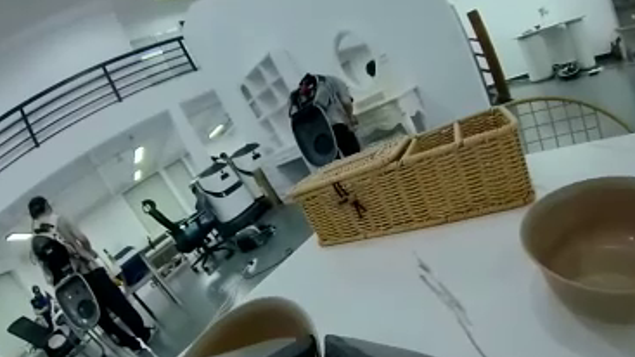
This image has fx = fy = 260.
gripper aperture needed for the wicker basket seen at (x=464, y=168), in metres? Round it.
approx. 0.11 metres
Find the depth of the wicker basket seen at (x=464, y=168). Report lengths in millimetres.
approx. 263 millimetres
